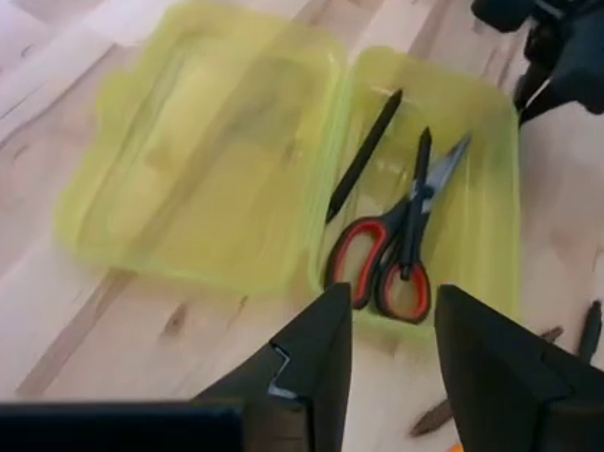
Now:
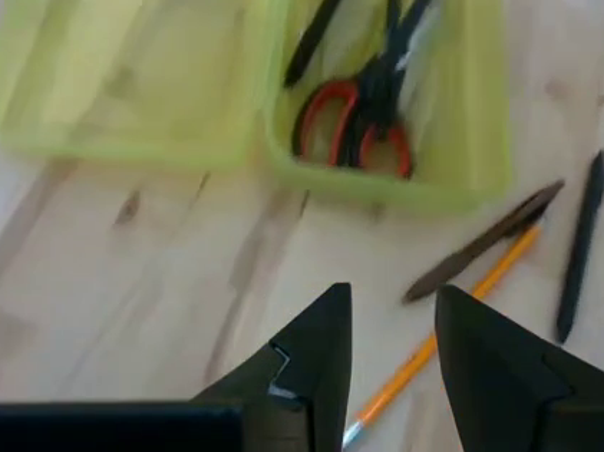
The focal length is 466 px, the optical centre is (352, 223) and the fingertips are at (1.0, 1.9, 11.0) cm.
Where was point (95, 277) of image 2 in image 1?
[138, 384]
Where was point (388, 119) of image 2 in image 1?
[410, 260]
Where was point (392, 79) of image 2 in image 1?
[417, 221]
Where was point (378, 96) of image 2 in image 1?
[404, 236]
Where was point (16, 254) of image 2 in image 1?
[70, 356]
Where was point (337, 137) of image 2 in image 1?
[365, 272]
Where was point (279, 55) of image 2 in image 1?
[322, 188]
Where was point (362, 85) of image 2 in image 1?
[390, 224]
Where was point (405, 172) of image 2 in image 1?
[422, 313]
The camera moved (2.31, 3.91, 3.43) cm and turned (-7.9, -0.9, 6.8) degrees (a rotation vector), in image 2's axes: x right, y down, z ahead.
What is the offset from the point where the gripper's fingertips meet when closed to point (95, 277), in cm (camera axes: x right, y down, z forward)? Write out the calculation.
In image 1: (138, 384)
Lens distortion: small
Corrected for the turn = (138, 384) rotated by (7.9, 0.9, -6.8) degrees = (171, 337)
Parallax in x = 171 - 95 = 76 px
Pixels from centre = 171 - 352 = -181 px
Depth = (focal length * move right - pixels from centre * move ahead) / parallax = (466 * 2.31 - (-181) * 3.43) / 76 = (1076.46 - (-620.83)) / 76 = 1697.29 / 76 = 22.3 cm
Right of the camera = (x - centre x) * depth / focal length = (95 - 352) * 22.3 / 466 = -12.3 cm
Down from the camera = (y - centre y) * depth / focal length = (277 - 223) * 22.3 / 466 = 2.6 cm
Offset = (right, down, depth) - fingertips = (-12.3, 2.6, 22.3) - (1.0, 1.9, 11.0) = (-13.3, 0.7, 11.3) cm
If I closed now, would that point be between the fingertips? no
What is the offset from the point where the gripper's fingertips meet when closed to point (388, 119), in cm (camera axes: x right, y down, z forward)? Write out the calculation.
In image 1: (410, 260)
Lens distortion: small
Corrected for the turn = (410, 260) rotated by (7.9, 0.9, -6.8) degrees = (418, 188)
Parallax in y = 188 - 119 = 69 px
Pixels from centre = 188 - 223 = -35 px
Depth = (focal length * move down - pixels from centre * move ahead) / parallax = (466 * 3.91 - (-35) * 3.43) / 69 = (1822.06 - (-120.05)) / 69 = 1942.11 / 69 = 28.1 cm
Right of the camera = (x - centre x) * depth / focal length = (388 - 352) * 28.1 / 466 = 2.2 cm
Down from the camera = (y - centre y) * depth / focal length = (119 - 223) * 28.1 / 466 = -6.3 cm
Offset = (right, down, depth) - fingertips = (2.2, -6.3, 28.1) - (1.0, 1.9, 11.0) = (1.2, -8.2, 17.1) cm
If I closed now, would that point be between the fingertips? no
